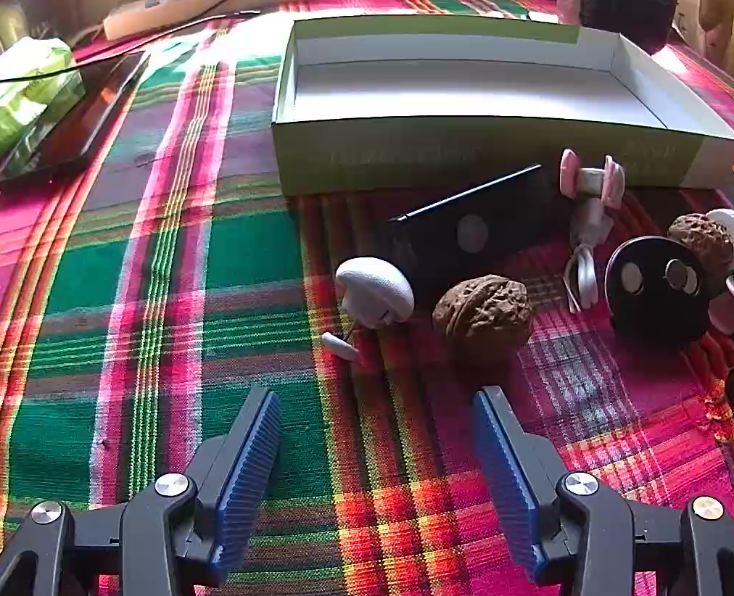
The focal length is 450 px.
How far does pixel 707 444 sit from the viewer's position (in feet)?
0.365

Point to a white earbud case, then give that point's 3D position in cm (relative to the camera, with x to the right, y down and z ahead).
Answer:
(375,291), at (0.2, -0.2, 12.9)

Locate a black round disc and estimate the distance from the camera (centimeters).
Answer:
[656,288], 13.1 centimeters

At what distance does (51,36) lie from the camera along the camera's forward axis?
40.2 cm

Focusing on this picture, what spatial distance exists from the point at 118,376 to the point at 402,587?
4.37 inches

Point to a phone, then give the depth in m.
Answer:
(76,122), 0.241 m

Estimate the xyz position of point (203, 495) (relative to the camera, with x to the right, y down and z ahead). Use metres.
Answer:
(-0.031, 0.037, 0.074)

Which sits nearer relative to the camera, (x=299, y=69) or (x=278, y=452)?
(x=278, y=452)

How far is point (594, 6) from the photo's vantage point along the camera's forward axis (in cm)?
28.8

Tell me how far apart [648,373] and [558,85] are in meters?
0.215

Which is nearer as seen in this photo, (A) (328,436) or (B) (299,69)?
(A) (328,436)

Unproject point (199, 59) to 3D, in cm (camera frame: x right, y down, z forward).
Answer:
(-13.4, -18.8, 30.0)

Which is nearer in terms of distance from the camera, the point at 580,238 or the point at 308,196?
the point at 580,238

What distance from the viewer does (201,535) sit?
69 mm

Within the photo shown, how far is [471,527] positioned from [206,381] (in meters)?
0.090

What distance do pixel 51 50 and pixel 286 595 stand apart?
0.408 metres

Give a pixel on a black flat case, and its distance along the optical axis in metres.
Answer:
(467, 233), 0.144 metres

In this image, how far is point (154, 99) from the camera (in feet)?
0.848

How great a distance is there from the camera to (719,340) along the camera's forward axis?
13.5 cm

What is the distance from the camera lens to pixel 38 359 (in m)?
0.137

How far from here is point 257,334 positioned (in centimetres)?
14.5
